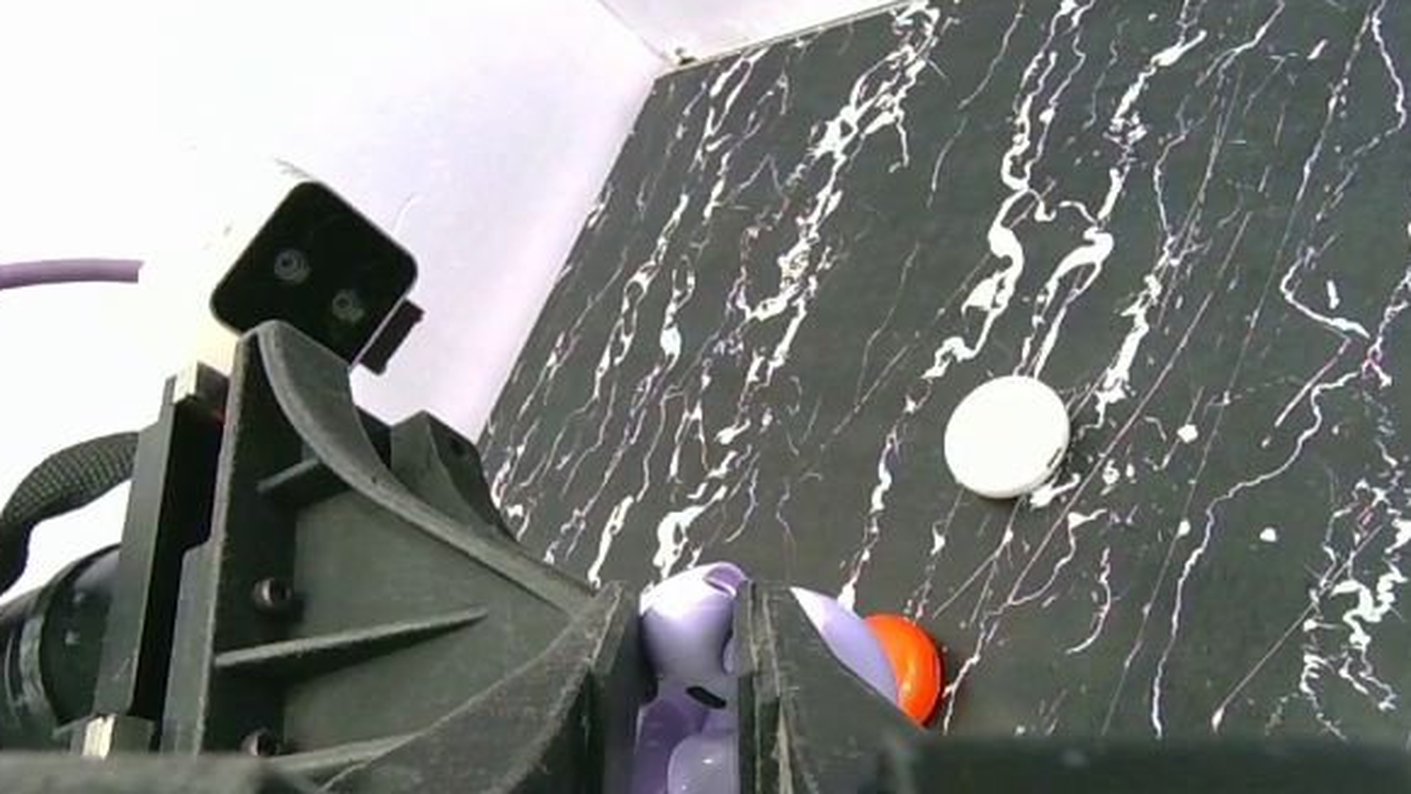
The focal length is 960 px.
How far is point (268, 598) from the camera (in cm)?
17.5
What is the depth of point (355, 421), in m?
0.203
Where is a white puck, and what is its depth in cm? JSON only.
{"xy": [1009, 433], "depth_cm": 36.9}
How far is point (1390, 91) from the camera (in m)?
0.338
